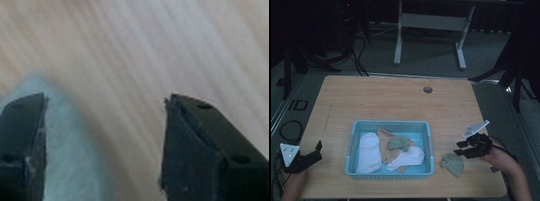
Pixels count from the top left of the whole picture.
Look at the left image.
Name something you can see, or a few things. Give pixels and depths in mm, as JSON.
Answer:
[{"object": "green sock", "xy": [68, 198], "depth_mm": 163}]

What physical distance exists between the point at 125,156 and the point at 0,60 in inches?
2.74

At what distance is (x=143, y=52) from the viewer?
0.19 metres

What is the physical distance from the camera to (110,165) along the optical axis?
176 mm

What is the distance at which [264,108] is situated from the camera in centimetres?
19.2

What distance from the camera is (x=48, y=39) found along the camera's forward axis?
0.19 meters

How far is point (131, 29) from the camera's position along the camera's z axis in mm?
193

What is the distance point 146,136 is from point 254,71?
0.06 metres

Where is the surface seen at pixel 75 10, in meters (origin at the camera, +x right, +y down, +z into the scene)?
(-0.027, -0.042, 0.191)

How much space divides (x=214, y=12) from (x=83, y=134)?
8.3 cm

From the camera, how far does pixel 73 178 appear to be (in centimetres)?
16.6

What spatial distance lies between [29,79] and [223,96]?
8.5 centimetres

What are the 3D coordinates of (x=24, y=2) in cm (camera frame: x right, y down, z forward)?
(-5.1, -4.6, 18.9)

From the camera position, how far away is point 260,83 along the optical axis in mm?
194

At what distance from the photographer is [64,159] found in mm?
168
